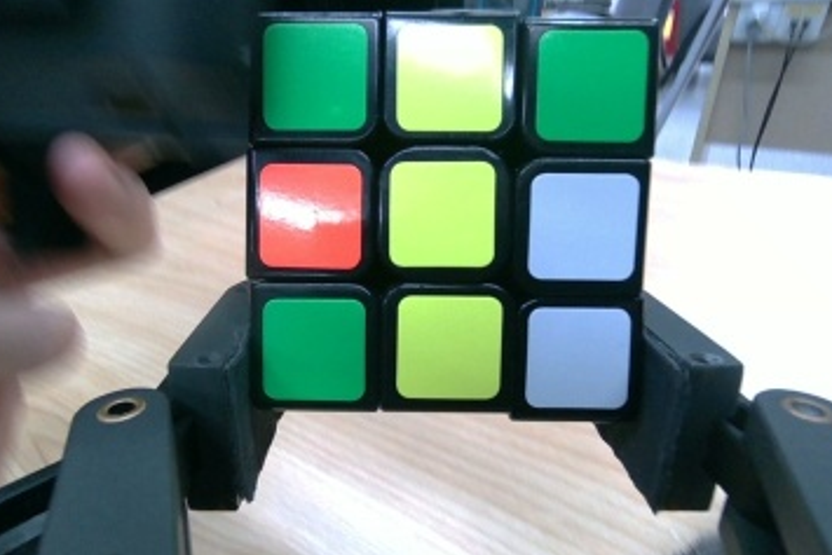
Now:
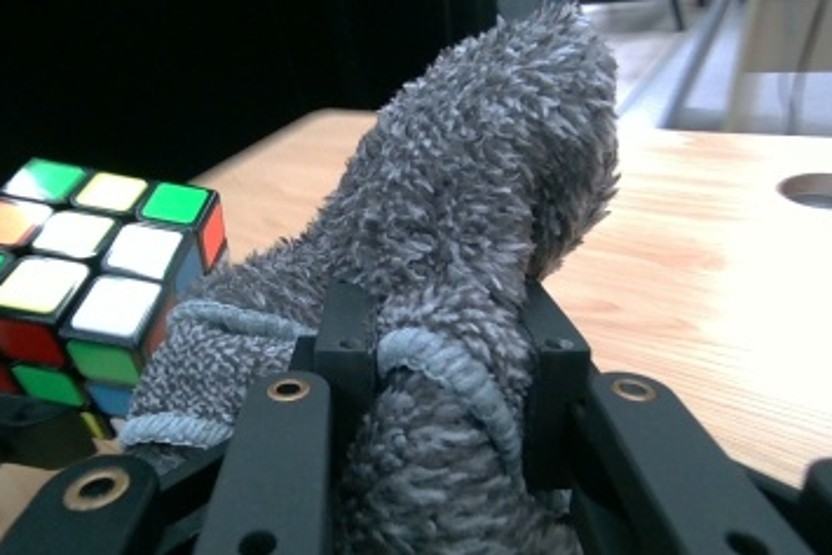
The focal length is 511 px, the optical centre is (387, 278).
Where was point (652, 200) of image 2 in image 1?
[727, 229]
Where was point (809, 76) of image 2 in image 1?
[762, 153]
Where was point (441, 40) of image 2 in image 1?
hidden
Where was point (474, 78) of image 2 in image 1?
out of view
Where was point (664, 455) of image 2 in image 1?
on the gripper
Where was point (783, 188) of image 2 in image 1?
out of view
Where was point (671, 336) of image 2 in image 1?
[812, 366]
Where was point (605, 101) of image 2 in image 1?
out of view
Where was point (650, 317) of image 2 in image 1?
[779, 345]
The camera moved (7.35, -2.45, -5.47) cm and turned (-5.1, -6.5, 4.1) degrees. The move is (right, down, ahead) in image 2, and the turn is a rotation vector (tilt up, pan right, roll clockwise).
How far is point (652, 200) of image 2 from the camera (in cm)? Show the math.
In image 1: (727, 229)
Lens distortion: small
Without the rotation = (727, 229) rotated by (5.1, 6.5, -4.1) degrees = (818, 147)
Parallax in x = 818 - 652 = 166 px
Pixels from centre = 818 - 387 = 431 px
Depth = (focal length * move right - pixels from centre * move ahead) / parallax = (511 * 7.35 - 431 * (-5.47)) / 166 = (3755.85 - (-2357.57)) / 166 = 6113.42 / 166 = 36.8 cm
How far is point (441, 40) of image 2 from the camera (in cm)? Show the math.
In image 1: hidden, so can't triangulate
Depth: about 132.5 cm
